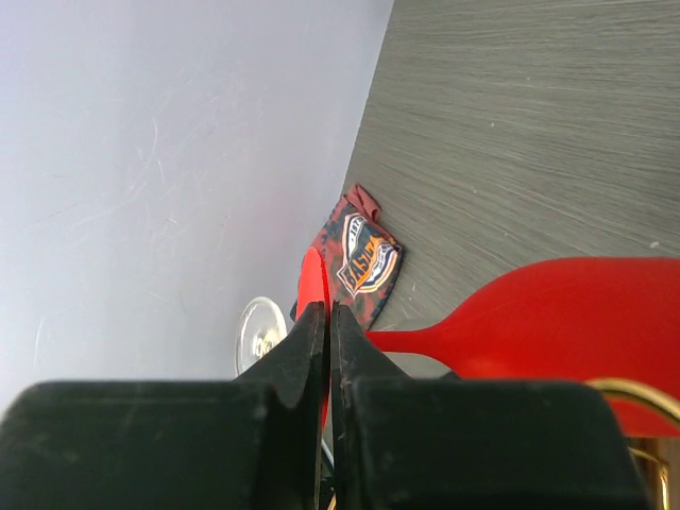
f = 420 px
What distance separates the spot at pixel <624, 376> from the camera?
15.4 cm.
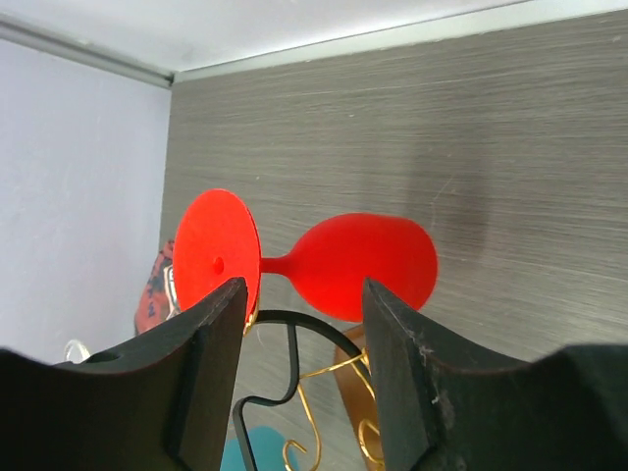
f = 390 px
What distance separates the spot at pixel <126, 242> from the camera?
76.5 cm.
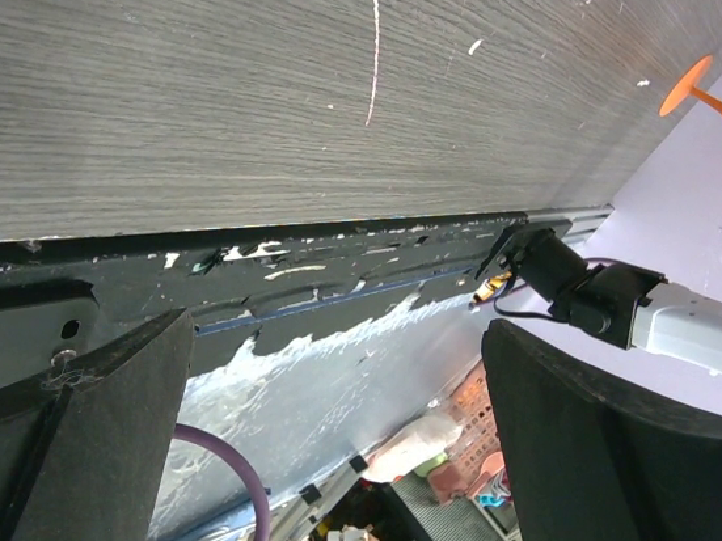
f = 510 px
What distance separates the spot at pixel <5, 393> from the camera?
8.1 cm.
